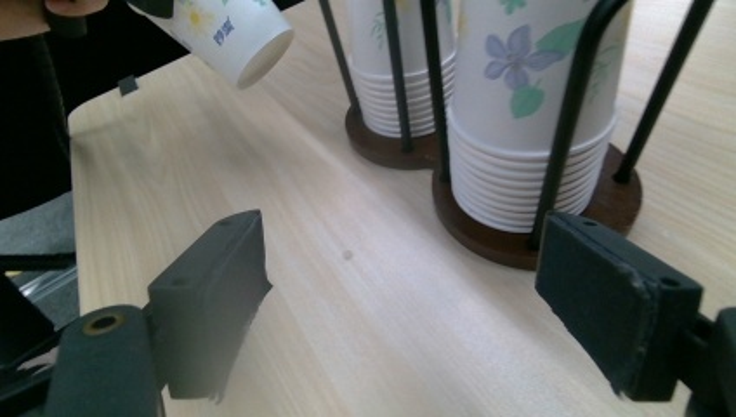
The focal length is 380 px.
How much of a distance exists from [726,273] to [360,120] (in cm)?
22.0

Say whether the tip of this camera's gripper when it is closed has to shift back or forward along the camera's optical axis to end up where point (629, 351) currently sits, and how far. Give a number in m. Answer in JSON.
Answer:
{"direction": "back", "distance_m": 0.044}

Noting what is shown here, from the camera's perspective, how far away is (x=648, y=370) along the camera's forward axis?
0.07m

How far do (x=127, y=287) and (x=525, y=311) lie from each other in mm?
232

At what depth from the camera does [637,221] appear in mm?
191

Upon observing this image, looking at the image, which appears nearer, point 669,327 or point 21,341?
point 669,327

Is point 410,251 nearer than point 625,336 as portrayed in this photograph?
No

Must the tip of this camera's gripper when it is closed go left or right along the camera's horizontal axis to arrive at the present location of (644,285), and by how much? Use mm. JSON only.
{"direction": "right", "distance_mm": 39}

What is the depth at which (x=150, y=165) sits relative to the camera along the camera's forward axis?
325 mm

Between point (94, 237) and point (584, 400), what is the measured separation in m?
0.32

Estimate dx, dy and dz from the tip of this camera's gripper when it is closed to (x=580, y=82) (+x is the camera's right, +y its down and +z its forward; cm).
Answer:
(5.8, -4.6, 0.4)

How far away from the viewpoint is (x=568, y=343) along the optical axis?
160 mm

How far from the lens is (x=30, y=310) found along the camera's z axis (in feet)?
1.40

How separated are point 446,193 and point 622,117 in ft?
0.44

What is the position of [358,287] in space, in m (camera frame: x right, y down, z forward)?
(-0.005, 0.042, 0.200)

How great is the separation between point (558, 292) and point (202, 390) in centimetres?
8.0

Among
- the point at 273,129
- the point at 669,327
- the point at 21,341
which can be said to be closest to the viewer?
the point at 669,327

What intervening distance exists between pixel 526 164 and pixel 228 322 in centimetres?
12.9

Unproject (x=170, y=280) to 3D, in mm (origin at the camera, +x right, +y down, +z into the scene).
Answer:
(-35, 13, 66)

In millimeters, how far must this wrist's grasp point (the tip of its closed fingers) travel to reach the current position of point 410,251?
99

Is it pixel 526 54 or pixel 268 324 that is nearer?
pixel 526 54

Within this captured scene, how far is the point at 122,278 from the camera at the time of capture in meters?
0.24

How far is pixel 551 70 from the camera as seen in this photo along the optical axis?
12.8 cm

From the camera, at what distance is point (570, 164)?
0.507ft

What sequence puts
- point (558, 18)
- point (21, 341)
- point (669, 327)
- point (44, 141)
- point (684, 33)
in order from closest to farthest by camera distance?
point (669, 327) → point (558, 18) → point (684, 33) → point (21, 341) → point (44, 141)

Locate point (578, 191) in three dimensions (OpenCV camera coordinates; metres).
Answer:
(0.097, -0.007, 0.172)

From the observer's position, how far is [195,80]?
1.374 ft
